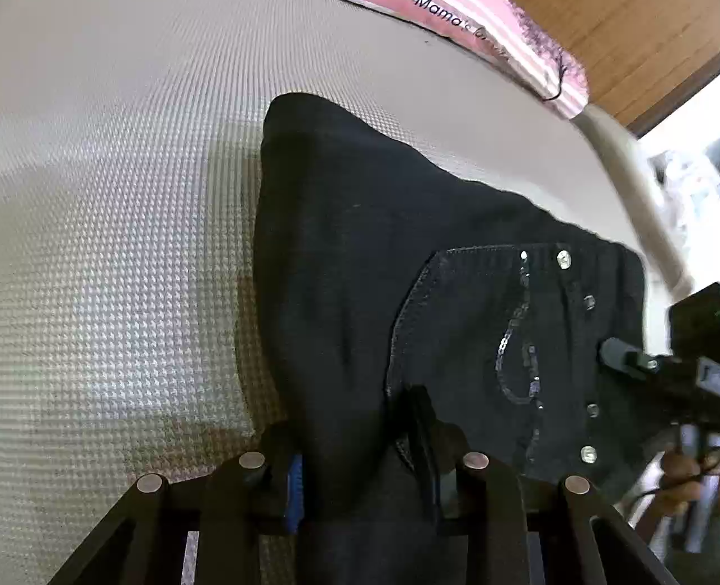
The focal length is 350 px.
The photo places point <583, 100> at a depth of 42 cm.
The range from the camera to point <320, 472> is 9 cm.
The direct distance between point <312, 431> and point <583, 100> works out to 63 cm.
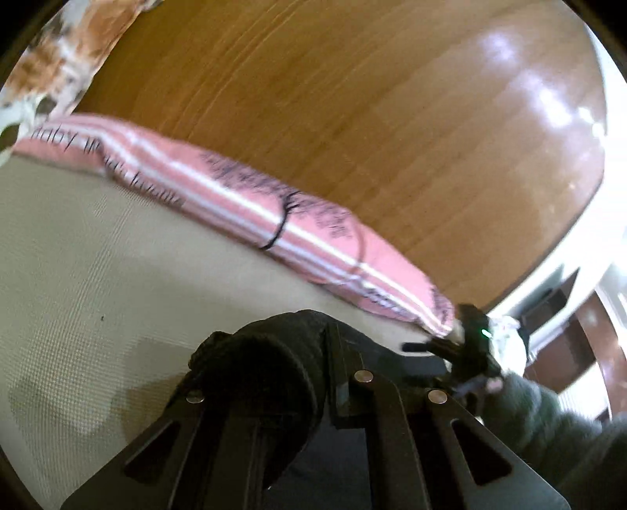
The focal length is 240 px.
The photo places point <455, 227> at a depth of 58 cm.
The range from the camera to point <293, 88> is 32 cm.
The direct distance between point <281, 185> and point <345, 409> works out to 31 cm.
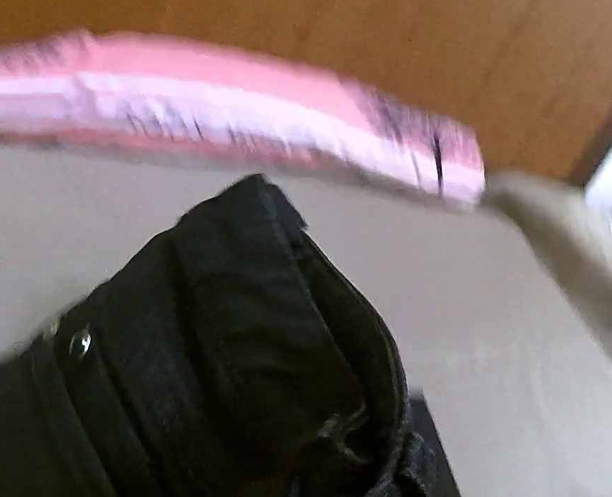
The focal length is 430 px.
The photo places point <432, 317> at a depth of 38 cm.
The range from the camera to point <322, 22> is 54 cm.
The direct distance between point <322, 22> and point <489, 265> works out to 39 cm.
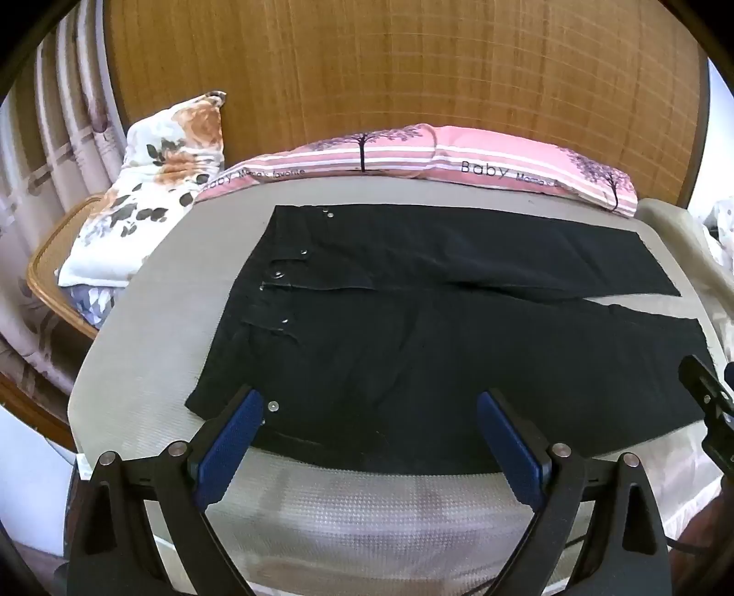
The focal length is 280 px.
The photo places point <608, 250> at a depth of 36 cm.
The range from the camera to point <302, 166> is 51 cm.
The direct distance between point <146, 373> and point <608, 250> works out to 74 cm.
